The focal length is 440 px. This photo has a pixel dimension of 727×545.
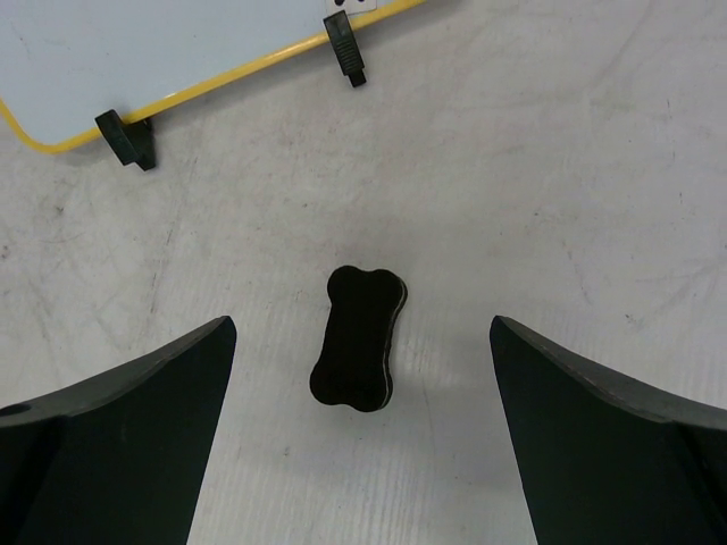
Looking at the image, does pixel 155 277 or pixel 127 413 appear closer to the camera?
pixel 127 413

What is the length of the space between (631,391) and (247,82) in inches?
11.07

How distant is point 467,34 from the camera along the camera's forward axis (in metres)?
0.259

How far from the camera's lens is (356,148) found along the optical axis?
10.27 inches

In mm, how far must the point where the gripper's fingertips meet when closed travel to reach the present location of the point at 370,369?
71

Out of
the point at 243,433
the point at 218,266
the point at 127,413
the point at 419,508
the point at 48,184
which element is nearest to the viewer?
the point at 127,413

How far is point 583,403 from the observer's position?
0.088 m

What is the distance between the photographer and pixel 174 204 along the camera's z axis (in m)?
0.281

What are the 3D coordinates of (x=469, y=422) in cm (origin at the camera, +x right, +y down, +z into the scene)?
(5.2, 7.1, 21.9)

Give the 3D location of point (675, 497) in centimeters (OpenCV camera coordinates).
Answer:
(4.5, 3.1, 6.3)

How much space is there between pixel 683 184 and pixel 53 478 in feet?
0.876

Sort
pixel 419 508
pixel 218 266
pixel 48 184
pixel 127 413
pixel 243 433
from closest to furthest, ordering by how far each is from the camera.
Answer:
pixel 127 413, pixel 419 508, pixel 243 433, pixel 218 266, pixel 48 184

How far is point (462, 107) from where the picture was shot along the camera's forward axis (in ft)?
0.825

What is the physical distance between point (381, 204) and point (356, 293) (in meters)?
0.057

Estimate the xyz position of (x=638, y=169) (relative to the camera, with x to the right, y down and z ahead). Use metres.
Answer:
(0.140, -0.056, 0.224)

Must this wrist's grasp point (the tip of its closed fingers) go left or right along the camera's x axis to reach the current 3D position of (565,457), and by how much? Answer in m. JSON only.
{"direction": "right", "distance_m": 0.045}

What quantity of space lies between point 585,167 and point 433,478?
177 millimetres

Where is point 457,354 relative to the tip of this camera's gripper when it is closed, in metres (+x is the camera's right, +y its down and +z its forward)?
(0.049, 0.021, 0.077)

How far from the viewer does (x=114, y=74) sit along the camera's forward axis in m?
0.262

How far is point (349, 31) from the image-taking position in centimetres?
24.0

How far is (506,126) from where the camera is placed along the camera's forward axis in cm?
24.4

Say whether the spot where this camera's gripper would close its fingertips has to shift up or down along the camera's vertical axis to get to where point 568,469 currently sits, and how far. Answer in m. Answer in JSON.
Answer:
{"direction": "down", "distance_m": 0.024}

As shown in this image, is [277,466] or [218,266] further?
[218,266]

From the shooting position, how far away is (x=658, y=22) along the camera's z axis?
0.236 metres

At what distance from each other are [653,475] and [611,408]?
0.045 feet

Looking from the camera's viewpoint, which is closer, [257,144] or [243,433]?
[243,433]

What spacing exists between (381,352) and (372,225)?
74mm
